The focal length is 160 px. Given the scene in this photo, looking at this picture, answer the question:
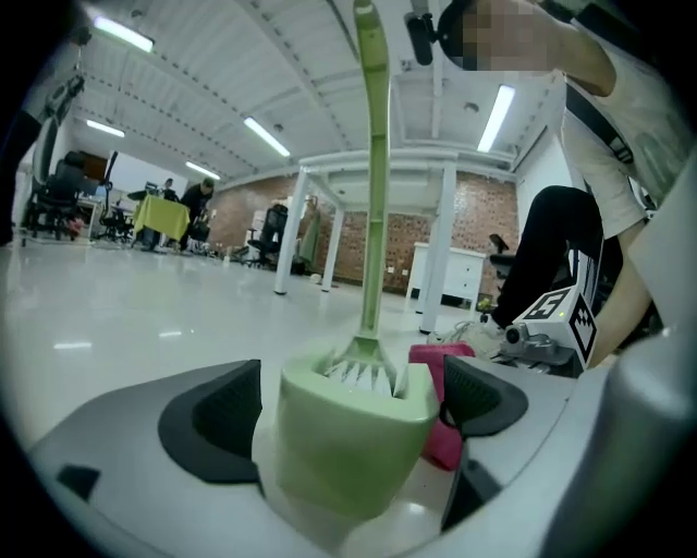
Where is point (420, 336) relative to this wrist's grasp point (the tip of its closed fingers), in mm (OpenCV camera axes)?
(237, 157, 458)

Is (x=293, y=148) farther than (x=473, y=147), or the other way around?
(x=293, y=148)

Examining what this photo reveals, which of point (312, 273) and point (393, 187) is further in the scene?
point (312, 273)

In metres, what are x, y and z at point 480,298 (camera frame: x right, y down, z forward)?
(1.895, 0.279, 2.116)

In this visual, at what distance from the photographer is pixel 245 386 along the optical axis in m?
0.10

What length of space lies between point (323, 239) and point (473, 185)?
2969 mm

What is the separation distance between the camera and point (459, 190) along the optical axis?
2432mm

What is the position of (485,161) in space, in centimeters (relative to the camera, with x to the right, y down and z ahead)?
(242.3, -218.8, 217.9)

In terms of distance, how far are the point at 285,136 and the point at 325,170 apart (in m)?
3.41

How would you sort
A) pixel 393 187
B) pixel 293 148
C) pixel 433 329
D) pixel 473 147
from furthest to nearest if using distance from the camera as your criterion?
pixel 293 148 > pixel 473 147 > pixel 393 187 > pixel 433 329

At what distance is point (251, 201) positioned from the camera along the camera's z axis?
384.4 centimetres

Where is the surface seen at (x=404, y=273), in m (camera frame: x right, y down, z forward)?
(0.841, -0.109, 2.698)

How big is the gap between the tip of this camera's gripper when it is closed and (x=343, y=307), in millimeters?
730

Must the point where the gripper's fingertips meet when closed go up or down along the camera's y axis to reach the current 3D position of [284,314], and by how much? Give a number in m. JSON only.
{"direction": "down", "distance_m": 0.068}

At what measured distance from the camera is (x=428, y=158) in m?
0.58

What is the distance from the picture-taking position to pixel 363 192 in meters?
0.88

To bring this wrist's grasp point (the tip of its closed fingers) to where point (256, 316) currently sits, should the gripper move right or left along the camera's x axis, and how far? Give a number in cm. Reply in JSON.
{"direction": "left", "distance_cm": 31.1}

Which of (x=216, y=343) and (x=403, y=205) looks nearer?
(x=216, y=343)

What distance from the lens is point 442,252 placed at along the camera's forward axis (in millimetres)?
587

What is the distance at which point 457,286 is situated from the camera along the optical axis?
80.28 inches

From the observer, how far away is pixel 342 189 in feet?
2.74

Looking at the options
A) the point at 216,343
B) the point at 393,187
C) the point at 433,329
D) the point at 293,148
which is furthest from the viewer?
the point at 293,148

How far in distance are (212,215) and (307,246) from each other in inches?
190.21

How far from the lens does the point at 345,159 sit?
706mm

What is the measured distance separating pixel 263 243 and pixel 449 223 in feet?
8.53

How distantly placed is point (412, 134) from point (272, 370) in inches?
140.23

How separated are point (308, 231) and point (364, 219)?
3.402 ft
